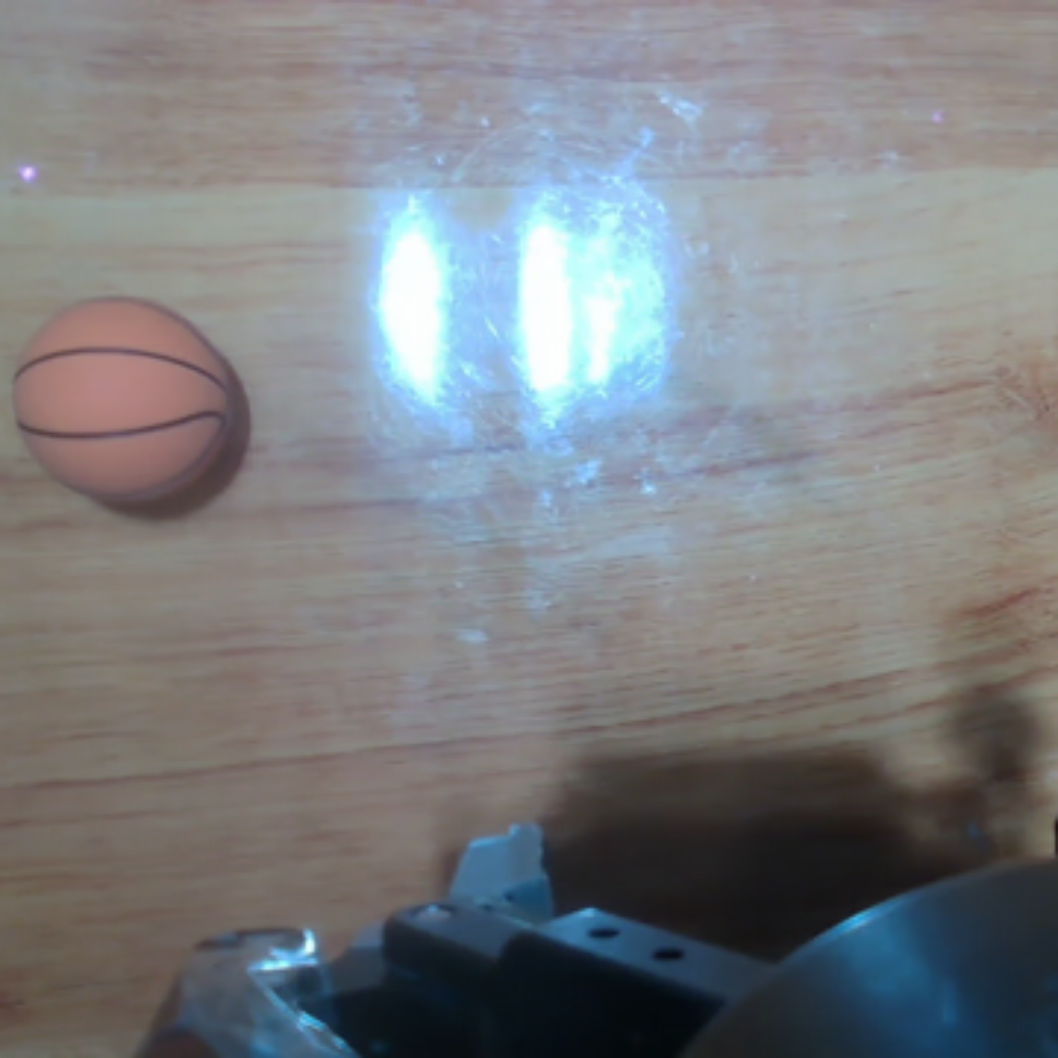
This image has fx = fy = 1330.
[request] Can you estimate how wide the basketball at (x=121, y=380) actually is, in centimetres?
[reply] About 5.8 cm, judging by the image.
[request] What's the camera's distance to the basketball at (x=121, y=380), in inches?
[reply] Depth: 14.5 in.
